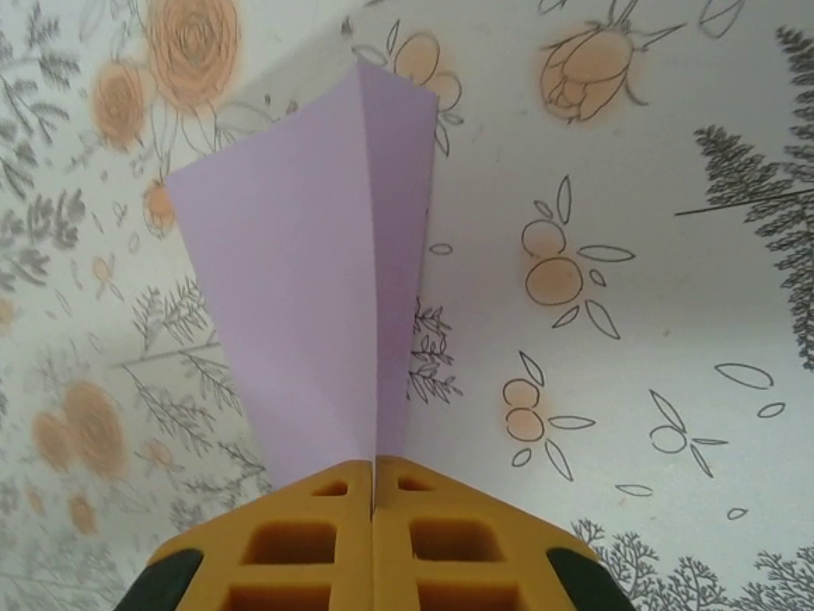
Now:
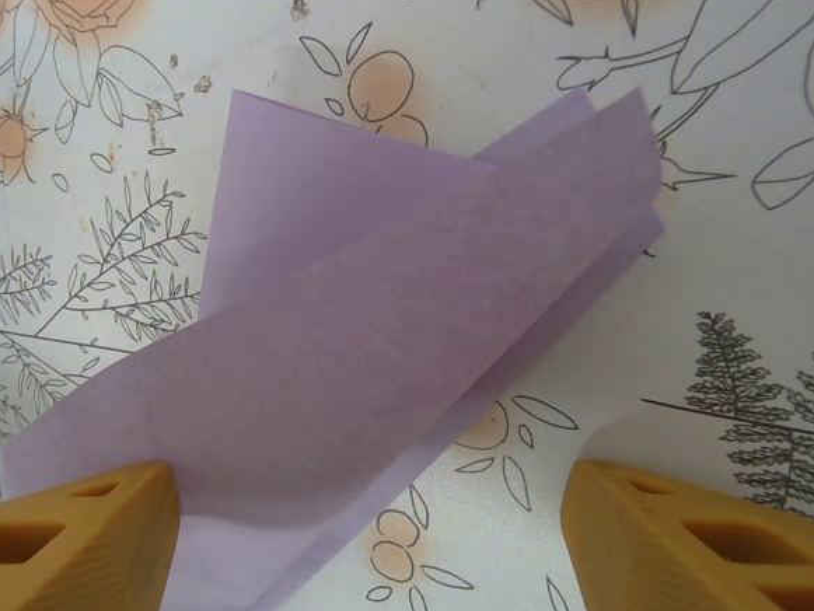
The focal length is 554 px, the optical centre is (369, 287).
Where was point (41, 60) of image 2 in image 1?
[174, 136]
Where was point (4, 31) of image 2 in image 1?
[145, 126]
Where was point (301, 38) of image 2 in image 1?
[353, 49]
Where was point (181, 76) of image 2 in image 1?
[277, 108]
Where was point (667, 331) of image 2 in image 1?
[677, 155]
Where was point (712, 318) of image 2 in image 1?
[706, 132]
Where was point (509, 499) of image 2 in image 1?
[601, 335]
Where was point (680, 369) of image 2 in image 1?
[696, 179]
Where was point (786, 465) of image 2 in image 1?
[804, 223]
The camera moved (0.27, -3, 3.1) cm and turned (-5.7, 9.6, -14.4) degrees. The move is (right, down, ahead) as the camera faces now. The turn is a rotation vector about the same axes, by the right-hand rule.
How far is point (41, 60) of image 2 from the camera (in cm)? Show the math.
Same point in image 1: (174, 136)
Lens distortion: small
With the camera's turn undone = (174, 136) rotated by (5.7, -9.6, 14.4) degrees = (111, 0)
Disparity in x = 111 - 41 = 70 px
Pixels from centre = 111 - 369 = -258 px
Depth = (focal length · move right - pixels from centre · move ahead) / disparity = (554 · 0.27 - (-258) · 3.1) / 70 = (149.58 - (-799.8)) / 70 = 949.38 / 70 = 13.6 cm
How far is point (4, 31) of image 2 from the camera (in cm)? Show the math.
Same point in image 1: (145, 126)
Lens distortion: small
With the camera's turn undone = (145, 126) rotated by (5.7, -9.6, 14.4) degrees = (79, -22)
Disparity in x = 79 - 4 = 75 px
Pixels from centre = 79 - 369 = -290 px
Depth = (focal length · move right - pixels from centre · move ahead) / disparity = (554 · 0.27 - (-290) · 3.1) / 75 = (149.58 - (-899)) / 75 = 1048.58 / 75 = 14.0 cm
